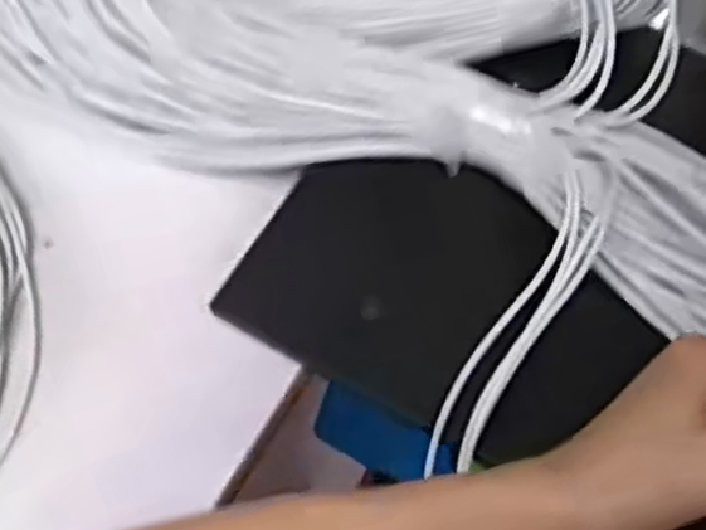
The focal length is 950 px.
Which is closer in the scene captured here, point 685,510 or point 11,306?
point 685,510

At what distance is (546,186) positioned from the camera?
45.3 centimetres

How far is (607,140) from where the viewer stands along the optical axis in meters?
0.44

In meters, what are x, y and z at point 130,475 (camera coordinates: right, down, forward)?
(-0.117, 0.112, 0.500)

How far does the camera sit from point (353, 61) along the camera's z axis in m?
0.49

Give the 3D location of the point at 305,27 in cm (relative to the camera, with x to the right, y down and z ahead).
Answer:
(-2.4, -12.3, 50.7)

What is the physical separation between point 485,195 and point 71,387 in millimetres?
238

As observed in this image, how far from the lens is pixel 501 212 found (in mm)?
467

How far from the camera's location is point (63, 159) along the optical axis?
1.778ft

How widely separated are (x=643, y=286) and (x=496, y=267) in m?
0.07

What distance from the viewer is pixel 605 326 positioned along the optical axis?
17.82 inches

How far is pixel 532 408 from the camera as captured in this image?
0.45 meters

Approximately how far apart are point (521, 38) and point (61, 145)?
26.0 cm

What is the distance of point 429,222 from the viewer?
0.45m

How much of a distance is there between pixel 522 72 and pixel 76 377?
0.937 ft

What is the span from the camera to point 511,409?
17.43 inches

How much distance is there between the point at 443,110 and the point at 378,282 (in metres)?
0.09

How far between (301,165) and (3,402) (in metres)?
0.20

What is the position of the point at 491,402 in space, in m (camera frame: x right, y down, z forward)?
(0.065, 0.064, 0.437)

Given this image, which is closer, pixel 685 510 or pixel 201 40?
pixel 685 510
